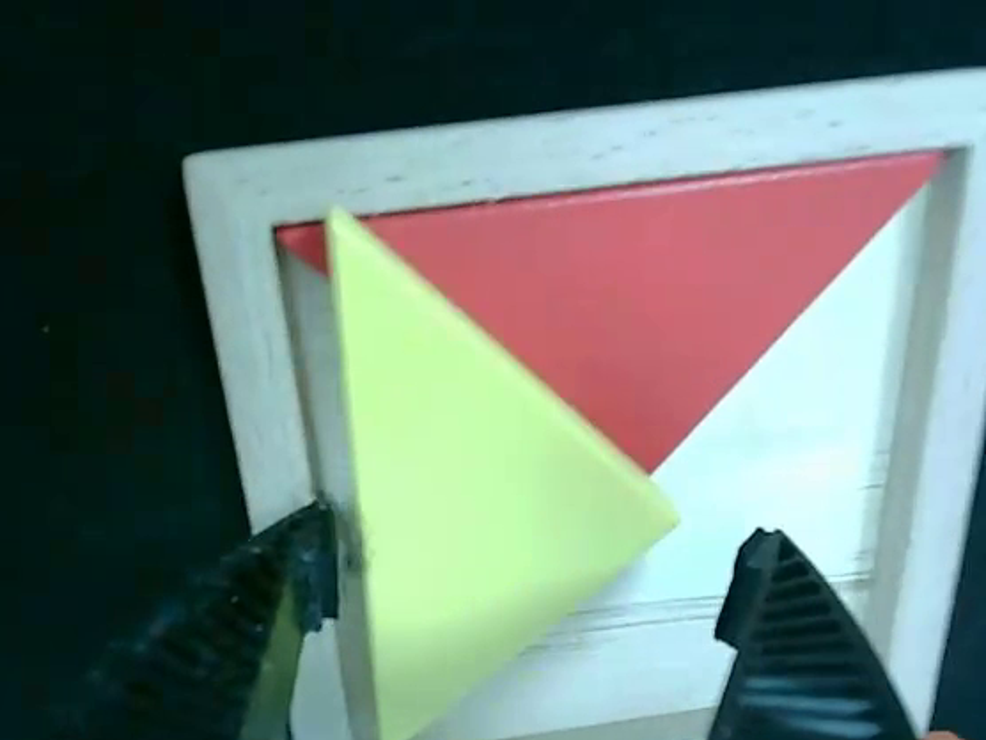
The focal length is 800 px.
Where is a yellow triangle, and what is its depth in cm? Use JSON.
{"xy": [472, 517], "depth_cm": 13.1}
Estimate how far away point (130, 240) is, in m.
0.120
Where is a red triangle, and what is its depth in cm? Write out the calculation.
Location: (651, 267)
Edge pixels: (652, 184), (682, 441)
Size in pixels = sqrt((682 - 652)^2 + (441 - 184)^2) = 259 px
True size ≈ 4.5 cm
Depth = focal length * true size / size in pixels = 800 * 4.5 / 259 = 13.9 cm
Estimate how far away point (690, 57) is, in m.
0.120
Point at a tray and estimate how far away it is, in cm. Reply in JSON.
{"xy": [233, 355], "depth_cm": 12.6}
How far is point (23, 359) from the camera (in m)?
0.125
